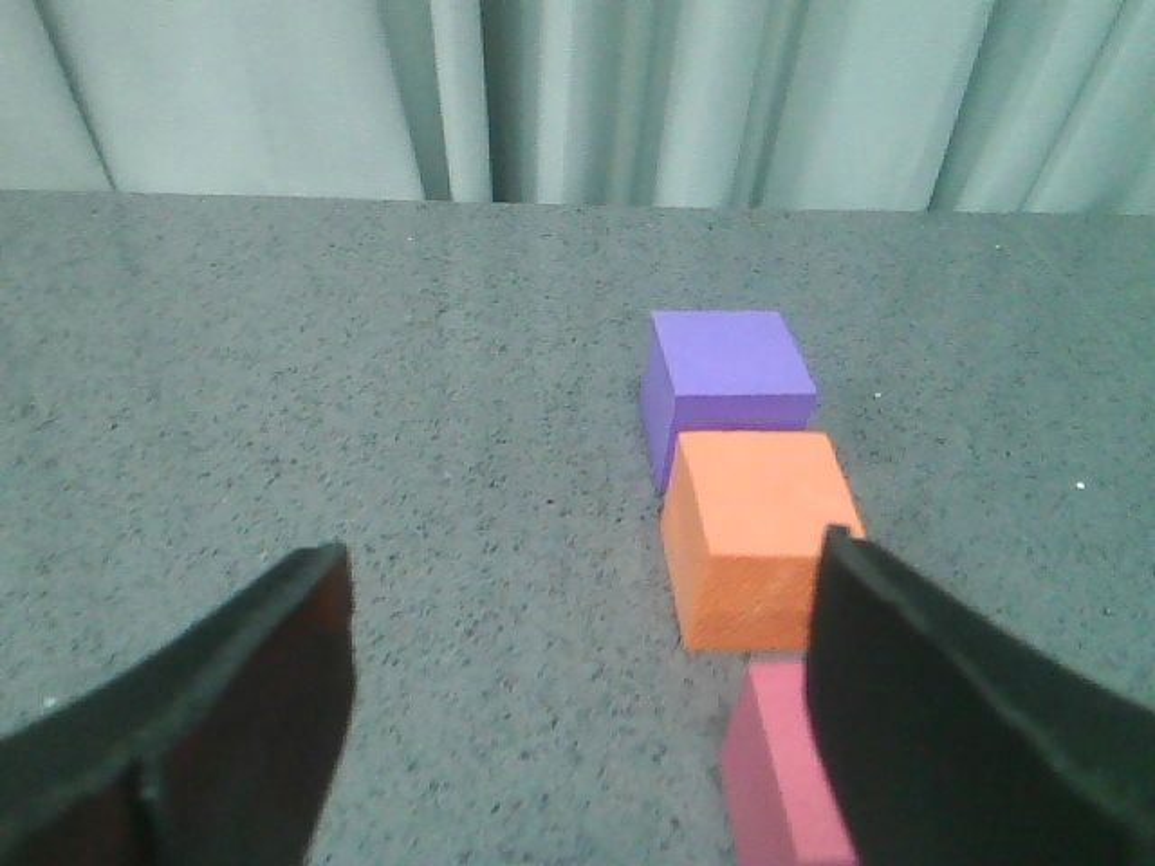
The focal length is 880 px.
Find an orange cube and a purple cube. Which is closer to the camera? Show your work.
Orange cube: at (757, 542), depth ≈ 30.5 cm
Purple cube: at (728, 379), depth ≈ 37.2 cm
Depths: 30.5 < 37.2
Closer to the camera: orange cube
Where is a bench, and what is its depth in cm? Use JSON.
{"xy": [361, 397], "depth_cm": 43.8}
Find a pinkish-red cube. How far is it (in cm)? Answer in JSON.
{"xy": [785, 774], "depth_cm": 24.2}
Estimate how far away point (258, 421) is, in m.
0.42
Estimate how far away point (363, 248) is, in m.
0.54
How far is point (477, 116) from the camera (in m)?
0.57
